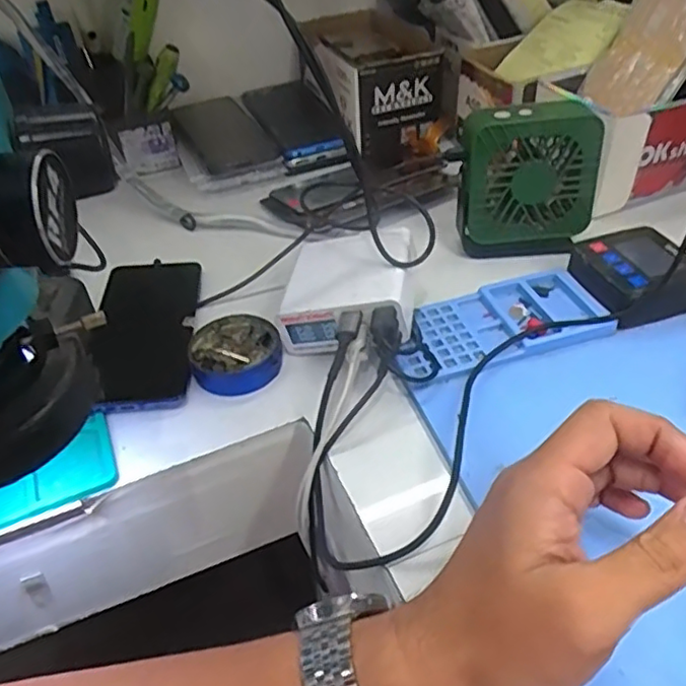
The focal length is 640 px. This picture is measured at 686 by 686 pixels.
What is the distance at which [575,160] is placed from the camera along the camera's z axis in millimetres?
474

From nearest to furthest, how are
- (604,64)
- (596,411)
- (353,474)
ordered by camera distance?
(596,411), (353,474), (604,64)

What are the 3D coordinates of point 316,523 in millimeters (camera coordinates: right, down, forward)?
(-17, 112, 396)

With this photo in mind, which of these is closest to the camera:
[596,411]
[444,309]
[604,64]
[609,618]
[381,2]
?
[609,618]

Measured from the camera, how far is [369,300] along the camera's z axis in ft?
1.350

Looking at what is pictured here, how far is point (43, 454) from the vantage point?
0.255 metres

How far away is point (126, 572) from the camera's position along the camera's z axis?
0.421 meters

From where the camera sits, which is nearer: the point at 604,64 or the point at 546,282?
the point at 546,282

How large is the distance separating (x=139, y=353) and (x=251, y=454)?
0.660 feet

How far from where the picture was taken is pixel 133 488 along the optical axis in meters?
0.376

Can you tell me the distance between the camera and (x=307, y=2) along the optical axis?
730 mm

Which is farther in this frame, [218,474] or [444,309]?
[444,309]

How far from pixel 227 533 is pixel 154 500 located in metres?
0.071

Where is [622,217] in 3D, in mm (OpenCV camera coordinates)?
(251, -113, 573)

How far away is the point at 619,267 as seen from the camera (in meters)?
0.440

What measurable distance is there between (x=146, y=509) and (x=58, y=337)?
0.155 meters

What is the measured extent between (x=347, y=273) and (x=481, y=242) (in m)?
0.134

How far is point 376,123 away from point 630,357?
14.01 inches

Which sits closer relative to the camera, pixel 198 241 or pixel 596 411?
pixel 596 411

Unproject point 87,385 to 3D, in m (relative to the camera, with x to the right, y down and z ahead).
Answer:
(-0.108, 0.018, 0.270)

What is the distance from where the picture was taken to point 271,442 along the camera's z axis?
402 mm

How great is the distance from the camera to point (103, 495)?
36.9 cm

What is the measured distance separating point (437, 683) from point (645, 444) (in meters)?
0.124
